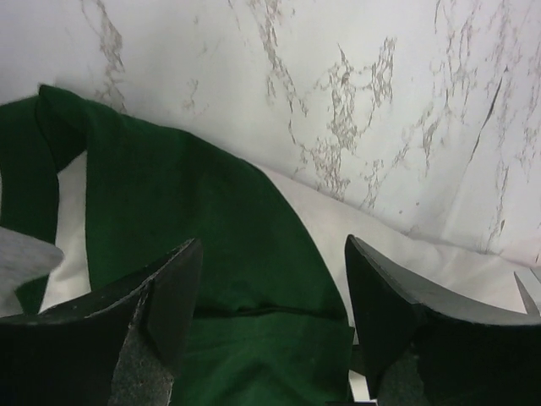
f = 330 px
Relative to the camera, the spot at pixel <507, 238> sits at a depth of 41.5 centimeters.
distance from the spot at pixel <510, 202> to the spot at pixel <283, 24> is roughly 35.2 centimeters
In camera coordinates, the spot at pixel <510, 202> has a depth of 39.6 centimeters.
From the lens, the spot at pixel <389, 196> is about 29.7 centimeters away.
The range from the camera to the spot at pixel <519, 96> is 35.1 centimeters.
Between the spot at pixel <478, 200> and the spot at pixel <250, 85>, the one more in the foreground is the spot at pixel <250, 85>.
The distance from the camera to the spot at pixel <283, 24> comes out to 21.3 centimeters.
